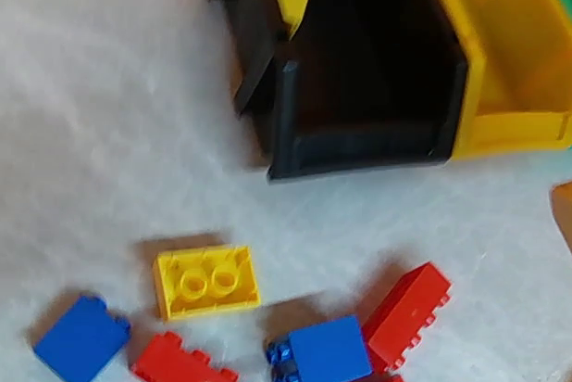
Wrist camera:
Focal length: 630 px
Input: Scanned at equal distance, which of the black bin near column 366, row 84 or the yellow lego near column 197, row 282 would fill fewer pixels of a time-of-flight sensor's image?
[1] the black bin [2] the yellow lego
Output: 2
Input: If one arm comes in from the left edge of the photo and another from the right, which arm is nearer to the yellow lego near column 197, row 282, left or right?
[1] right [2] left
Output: 2
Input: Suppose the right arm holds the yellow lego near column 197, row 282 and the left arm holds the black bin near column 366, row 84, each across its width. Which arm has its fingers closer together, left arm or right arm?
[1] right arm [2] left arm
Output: 1
